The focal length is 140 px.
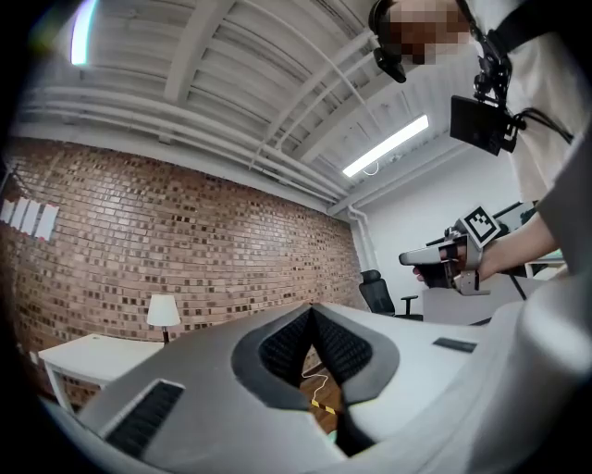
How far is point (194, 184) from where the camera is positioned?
1132 mm

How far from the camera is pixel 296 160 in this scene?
5.574ft

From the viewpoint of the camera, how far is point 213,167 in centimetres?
131.7

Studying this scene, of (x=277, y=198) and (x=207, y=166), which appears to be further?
(x=277, y=198)

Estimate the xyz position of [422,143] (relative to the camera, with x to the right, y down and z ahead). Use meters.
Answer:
(2.027, -1.531, 1.713)

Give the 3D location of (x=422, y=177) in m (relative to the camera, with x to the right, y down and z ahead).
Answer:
(2.178, -1.027, 2.019)

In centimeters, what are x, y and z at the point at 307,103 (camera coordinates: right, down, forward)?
(3.4, -143.4, 120.9)

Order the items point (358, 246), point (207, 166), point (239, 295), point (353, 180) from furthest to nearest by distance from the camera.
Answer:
1. point (358, 246)
2. point (353, 180)
3. point (207, 166)
4. point (239, 295)

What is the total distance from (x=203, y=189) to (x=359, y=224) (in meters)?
2.592

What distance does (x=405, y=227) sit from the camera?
7.203 ft

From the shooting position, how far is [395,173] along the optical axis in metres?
1.841

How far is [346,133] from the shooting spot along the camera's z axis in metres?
1.627

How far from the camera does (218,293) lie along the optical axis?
0.993 meters

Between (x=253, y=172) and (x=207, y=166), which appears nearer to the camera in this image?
(x=207, y=166)

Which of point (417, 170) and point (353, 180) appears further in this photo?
point (353, 180)

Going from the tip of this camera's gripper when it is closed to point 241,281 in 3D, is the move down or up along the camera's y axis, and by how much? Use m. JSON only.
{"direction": "down", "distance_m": 0.395}

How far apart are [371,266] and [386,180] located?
1.511m

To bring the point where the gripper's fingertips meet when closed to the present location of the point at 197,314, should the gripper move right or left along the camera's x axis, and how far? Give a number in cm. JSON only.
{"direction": "left", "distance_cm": 82.3}

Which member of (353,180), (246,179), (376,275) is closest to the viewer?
(246,179)

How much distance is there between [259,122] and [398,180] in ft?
7.017

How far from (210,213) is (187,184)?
383 mm

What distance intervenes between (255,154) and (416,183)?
2.718 m

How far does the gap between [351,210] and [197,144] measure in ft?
7.677

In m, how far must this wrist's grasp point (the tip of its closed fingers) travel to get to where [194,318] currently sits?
1.233

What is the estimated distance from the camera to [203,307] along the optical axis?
2.844 ft

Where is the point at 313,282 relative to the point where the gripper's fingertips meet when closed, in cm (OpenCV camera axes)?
(10.6, 59.9, 163.8)

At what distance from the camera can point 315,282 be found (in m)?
1.782
